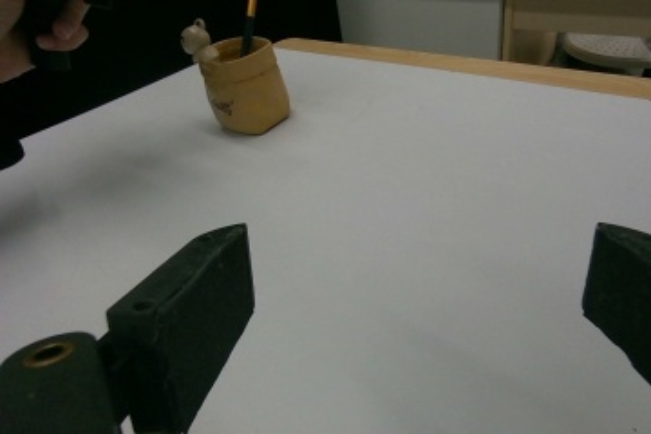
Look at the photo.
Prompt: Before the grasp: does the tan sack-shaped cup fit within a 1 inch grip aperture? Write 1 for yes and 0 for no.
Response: 0

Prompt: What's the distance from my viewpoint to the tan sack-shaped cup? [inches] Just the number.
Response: 14.5

